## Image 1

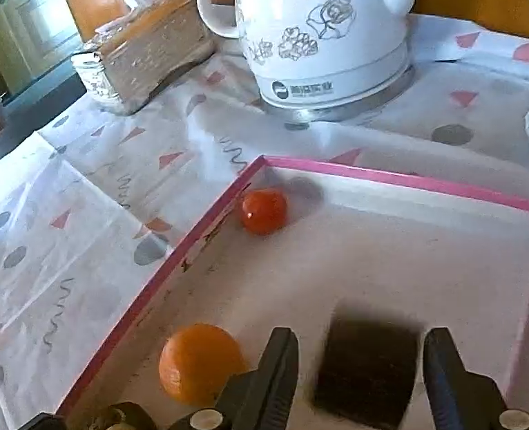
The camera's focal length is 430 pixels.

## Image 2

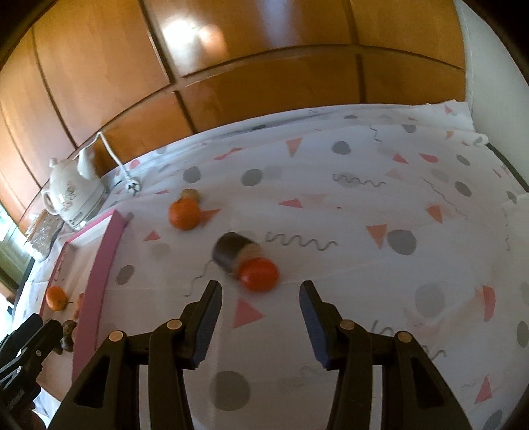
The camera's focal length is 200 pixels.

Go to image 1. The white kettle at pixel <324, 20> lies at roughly 0.295 metres from the camera.
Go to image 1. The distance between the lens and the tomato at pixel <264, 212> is 0.259 metres.
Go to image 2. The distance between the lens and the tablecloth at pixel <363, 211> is 0.190 metres.
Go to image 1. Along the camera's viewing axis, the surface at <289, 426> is 0.177 metres out.
